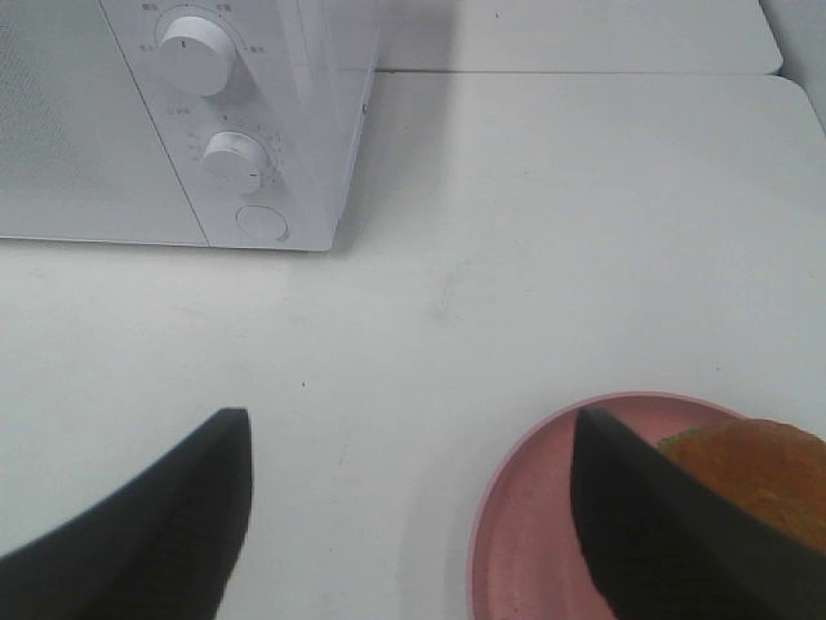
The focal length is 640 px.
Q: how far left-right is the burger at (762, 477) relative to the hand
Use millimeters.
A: right: 145 mm
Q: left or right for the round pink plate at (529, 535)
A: right
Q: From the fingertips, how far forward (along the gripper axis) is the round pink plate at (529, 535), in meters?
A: 0.18 m
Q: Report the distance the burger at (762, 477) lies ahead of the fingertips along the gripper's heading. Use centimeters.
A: 12 cm
